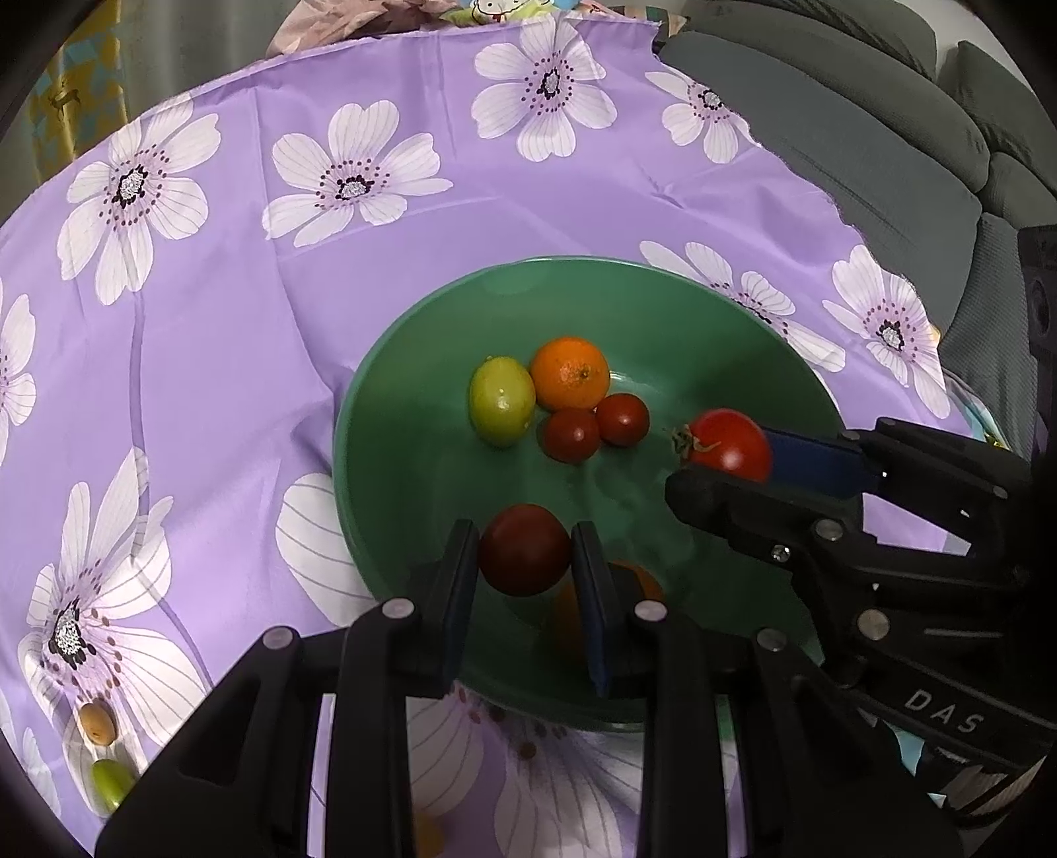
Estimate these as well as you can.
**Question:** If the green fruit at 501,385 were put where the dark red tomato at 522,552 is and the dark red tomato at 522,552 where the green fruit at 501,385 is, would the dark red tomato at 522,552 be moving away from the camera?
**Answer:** Yes.

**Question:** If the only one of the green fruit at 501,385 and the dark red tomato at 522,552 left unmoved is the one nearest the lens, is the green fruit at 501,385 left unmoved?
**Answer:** No.

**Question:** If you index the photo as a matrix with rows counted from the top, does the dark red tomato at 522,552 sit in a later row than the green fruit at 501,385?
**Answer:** Yes.

